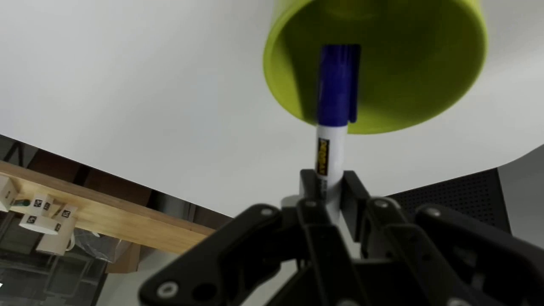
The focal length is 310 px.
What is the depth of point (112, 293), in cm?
207.6
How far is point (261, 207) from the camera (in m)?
0.122
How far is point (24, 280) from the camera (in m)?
3.178
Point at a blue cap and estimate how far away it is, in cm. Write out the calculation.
Position in the image: (338, 67)
Edge pixels: (336, 126), (340, 45)
Apparent size = √((340 - 336)² + (126 - 45)²) = 81 px
Actual size ≈ 3.6 cm
Depth = focal length · actual size / apparent size = 310 · 3.6 / 81 = 13.8 cm
